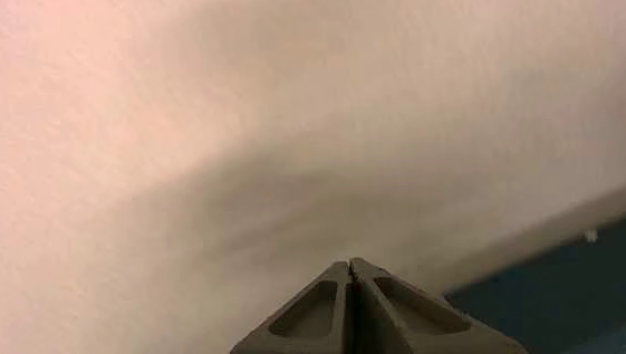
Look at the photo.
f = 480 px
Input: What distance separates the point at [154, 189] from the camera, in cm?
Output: 22.5 cm from the camera.
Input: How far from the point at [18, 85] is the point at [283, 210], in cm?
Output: It's about 13.1 cm.
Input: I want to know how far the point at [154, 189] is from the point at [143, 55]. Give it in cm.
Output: About 6.1 cm.
